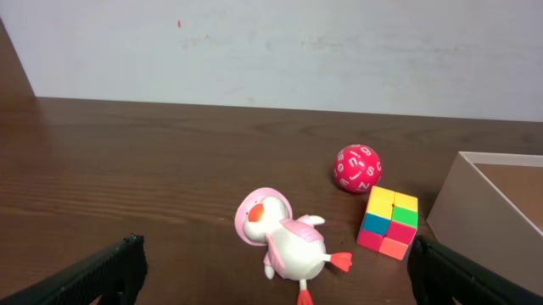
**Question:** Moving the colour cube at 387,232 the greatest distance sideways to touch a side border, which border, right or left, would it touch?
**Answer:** left

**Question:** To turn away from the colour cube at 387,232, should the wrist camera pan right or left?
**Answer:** left

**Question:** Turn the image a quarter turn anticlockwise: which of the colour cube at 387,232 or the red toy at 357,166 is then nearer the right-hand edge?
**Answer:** the colour cube

